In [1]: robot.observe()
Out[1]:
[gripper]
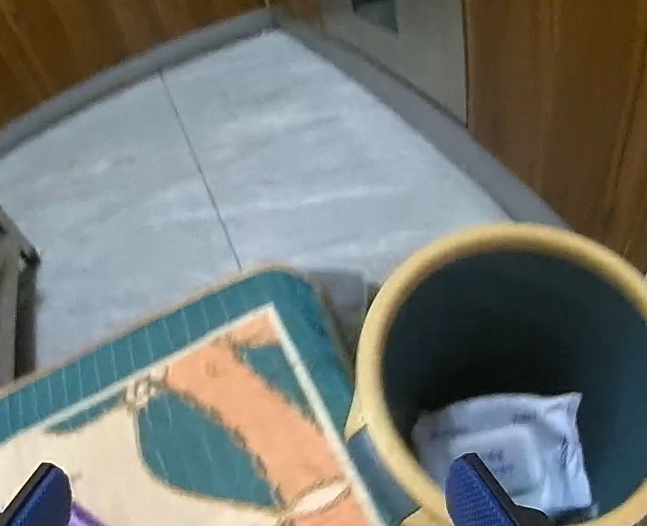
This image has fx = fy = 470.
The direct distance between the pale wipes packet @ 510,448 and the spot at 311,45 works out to 123.9 centimetres.
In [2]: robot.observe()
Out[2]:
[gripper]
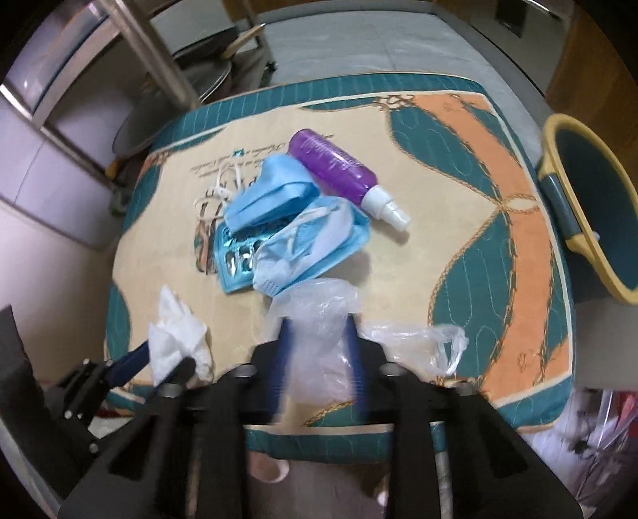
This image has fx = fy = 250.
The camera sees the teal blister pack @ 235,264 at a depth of 19.2 centimetres.
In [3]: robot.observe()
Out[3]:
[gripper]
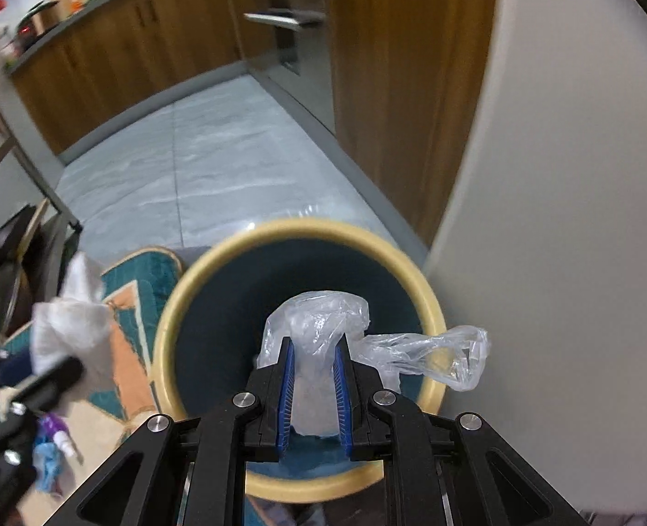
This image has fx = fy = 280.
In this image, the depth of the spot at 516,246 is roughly 14.6 centimetres.
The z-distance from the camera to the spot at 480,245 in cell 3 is 17.9 centimetres.
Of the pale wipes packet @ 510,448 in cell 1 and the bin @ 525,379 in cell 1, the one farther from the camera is the bin.
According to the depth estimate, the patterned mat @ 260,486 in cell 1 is 29.4 centimetres from the camera.
